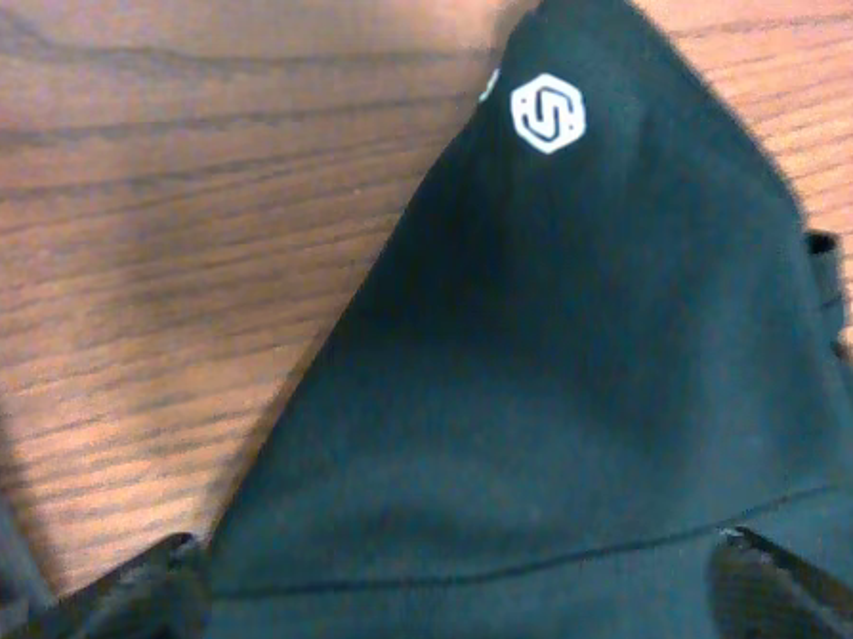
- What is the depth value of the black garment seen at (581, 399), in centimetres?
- 16 cm, roughly.
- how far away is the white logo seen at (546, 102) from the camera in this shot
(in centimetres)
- 16 cm or so.
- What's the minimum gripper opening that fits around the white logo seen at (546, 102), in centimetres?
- Approximately 2 cm.
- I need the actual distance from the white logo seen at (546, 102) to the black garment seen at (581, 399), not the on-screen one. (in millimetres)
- Estimated: 76 mm.
